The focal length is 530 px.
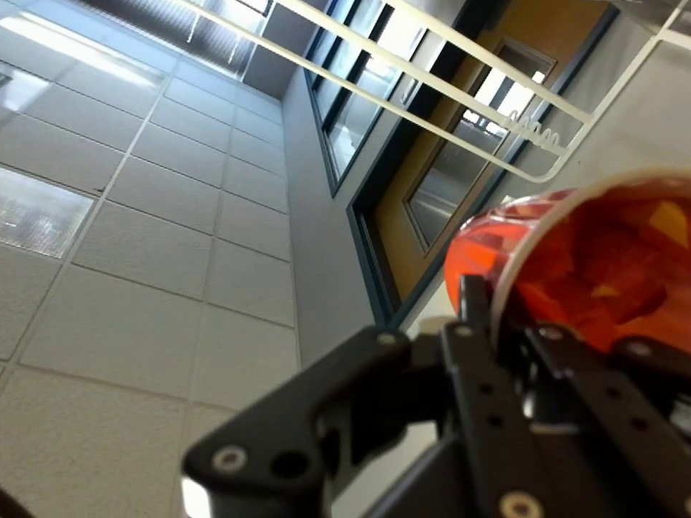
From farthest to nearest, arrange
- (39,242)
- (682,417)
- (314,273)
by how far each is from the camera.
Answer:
(314,273)
(39,242)
(682,417)

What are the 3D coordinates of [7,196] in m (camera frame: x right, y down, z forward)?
(-1.285, -0.241, 2.099)

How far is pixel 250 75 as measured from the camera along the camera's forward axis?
5173 millimetres

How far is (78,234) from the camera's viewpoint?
2168 mm

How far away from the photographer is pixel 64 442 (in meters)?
1.501

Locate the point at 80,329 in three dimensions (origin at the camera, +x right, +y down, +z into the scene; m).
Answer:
(-0.881, 0.237, 1.825)

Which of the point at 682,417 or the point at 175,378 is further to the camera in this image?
the point at 175,378

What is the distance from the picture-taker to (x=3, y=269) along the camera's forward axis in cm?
183.4

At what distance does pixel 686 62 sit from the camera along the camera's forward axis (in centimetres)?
138.4

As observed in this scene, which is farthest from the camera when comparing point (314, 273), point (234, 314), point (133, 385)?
point (314, 273)

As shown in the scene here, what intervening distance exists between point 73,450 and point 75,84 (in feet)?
7.614

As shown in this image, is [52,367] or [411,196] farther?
[411,196]

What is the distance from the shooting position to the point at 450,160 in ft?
11.273

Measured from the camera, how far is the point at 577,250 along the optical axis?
20.0 centimetres

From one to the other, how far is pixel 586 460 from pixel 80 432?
172.5cm

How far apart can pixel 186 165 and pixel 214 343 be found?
1.390 m

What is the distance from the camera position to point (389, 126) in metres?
3.731

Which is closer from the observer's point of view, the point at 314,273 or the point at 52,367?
the point at 52,367

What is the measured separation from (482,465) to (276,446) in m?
0.035

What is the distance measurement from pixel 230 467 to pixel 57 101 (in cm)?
325.2

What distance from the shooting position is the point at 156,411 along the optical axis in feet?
5.753

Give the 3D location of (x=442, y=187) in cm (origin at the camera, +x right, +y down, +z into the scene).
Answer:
(62.8, -46.5, 338.4)

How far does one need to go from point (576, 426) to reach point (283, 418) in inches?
2.14
